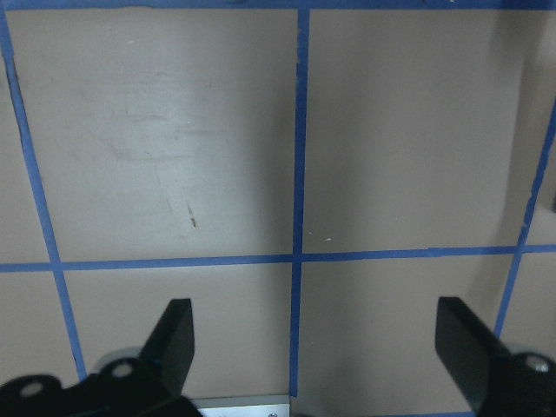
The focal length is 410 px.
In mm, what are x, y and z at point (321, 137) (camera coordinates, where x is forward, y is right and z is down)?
(375, 34, -64)

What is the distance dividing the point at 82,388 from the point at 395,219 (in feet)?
1.18

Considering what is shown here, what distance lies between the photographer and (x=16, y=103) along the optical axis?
34.3 centimetres

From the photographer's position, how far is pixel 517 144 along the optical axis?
0.39 m

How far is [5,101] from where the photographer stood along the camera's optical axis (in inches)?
13.46

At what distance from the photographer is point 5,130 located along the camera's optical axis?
351 mm

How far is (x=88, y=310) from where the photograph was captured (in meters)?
0.43

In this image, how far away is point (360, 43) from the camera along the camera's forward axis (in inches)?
13.61

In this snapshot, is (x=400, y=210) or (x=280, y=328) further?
(x=280, y=328)

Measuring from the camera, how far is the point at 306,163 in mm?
384

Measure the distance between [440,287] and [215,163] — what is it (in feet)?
0.91

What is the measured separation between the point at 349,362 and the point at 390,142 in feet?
0.88

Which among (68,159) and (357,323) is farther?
(357,323)

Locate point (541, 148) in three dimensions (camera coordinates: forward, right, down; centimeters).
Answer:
(39.5, 25.0, -5.8)

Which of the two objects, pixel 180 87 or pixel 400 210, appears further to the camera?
pixel 400 210

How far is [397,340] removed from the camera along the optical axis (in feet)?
1.56

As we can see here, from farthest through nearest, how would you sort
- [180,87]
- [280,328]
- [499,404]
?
[280,328]
[180,87]
[499,404]

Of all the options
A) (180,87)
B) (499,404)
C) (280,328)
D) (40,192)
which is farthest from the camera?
(280,328)

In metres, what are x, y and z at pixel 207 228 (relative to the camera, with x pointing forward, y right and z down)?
(0.402, -0.077, 0.020)

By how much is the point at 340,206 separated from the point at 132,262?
21.6cm

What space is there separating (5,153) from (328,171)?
291 millimetres

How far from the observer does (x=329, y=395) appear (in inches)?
19.74

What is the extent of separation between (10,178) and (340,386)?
16.55 inches
